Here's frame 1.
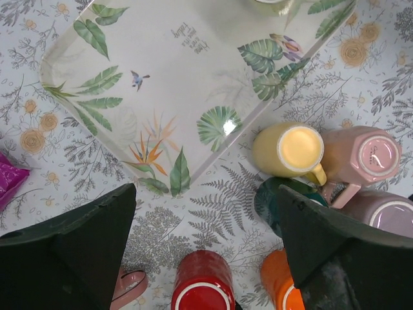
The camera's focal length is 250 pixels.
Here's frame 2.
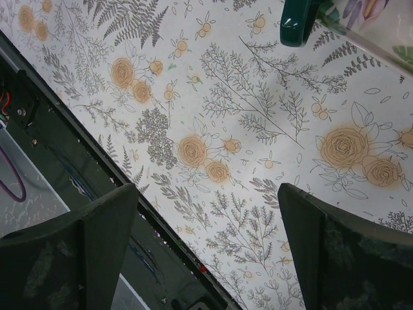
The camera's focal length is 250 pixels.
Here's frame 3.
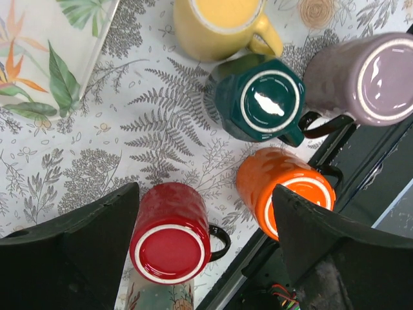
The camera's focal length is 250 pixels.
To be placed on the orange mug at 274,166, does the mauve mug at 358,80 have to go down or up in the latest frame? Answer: down
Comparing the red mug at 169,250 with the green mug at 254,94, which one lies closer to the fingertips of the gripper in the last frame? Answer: the green mug
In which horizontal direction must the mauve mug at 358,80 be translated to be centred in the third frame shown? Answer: left
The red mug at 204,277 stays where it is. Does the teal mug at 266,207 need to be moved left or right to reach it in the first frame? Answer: left
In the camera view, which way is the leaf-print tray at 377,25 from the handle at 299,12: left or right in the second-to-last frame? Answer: right
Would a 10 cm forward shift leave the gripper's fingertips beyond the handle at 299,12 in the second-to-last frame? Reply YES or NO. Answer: YES
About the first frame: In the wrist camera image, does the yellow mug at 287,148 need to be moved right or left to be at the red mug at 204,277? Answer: left
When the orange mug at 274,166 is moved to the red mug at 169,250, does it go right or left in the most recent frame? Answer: left
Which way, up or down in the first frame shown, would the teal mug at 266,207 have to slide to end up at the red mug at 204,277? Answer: down
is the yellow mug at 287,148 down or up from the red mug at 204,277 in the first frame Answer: up
